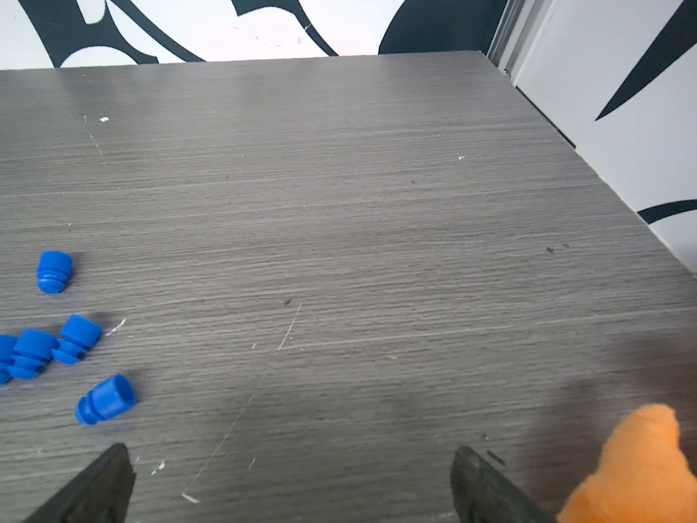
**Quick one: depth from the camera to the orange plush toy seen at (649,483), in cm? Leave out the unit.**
9.4

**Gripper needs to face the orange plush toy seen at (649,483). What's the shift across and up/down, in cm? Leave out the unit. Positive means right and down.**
[+10.3, +0.5]

